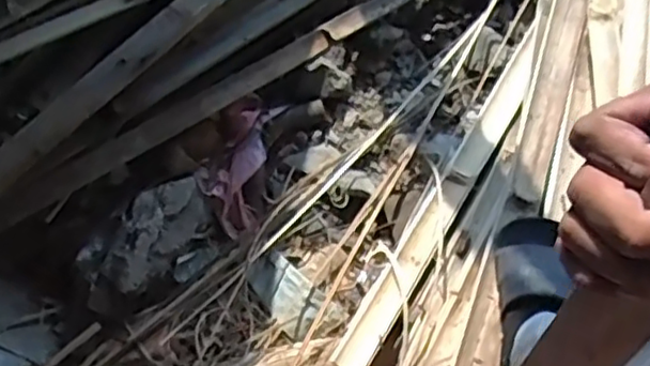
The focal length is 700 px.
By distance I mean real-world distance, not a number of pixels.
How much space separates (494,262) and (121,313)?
1.705 ft

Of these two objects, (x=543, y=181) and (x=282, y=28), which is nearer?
(x=543, y=181)

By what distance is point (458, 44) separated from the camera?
1112mm

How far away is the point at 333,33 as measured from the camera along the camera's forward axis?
103.2 centimetres

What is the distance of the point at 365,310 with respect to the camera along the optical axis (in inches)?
35.16

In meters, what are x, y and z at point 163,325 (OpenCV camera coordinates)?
(-0.225, 0.199, 0.970)

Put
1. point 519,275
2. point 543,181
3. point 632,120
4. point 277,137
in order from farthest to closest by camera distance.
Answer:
point 277,137 → point 543,181 → point 519,275 → point 632,120

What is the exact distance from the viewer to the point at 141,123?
975 millimetres

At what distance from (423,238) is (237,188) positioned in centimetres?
27.8

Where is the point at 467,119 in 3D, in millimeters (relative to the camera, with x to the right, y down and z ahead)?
(221, -99, 1081)

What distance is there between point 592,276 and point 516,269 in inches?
21.00

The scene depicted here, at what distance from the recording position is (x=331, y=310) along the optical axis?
958mm

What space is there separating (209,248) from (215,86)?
0.236m

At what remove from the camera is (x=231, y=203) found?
1.003 m

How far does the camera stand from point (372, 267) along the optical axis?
936 millimetres

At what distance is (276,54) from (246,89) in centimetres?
7.1

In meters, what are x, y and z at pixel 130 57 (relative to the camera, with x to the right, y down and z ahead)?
(-0.263, -0.170, 0.945)

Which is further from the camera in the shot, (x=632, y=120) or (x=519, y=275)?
(x=519, y=275)

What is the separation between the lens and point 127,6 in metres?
0.984

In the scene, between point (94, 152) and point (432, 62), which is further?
point (432, 62)

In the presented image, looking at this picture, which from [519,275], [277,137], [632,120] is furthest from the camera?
[277,137]

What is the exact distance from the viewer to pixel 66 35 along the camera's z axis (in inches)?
38.51

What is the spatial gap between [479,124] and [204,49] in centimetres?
41.3
